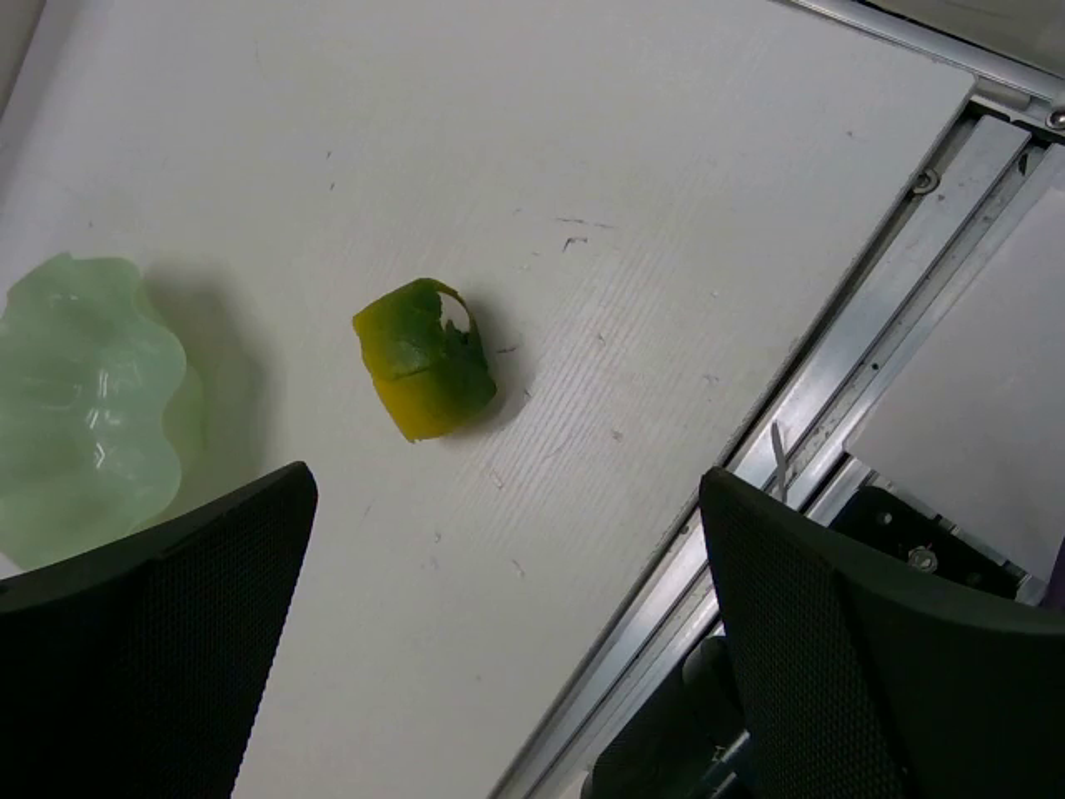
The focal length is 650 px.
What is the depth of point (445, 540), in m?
0.373
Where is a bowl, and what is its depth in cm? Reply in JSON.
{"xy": [94, 367], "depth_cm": 49.9}
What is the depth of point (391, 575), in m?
0.388
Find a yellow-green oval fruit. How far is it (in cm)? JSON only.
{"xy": [426, 365], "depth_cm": 31.4}
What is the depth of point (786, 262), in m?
0.301
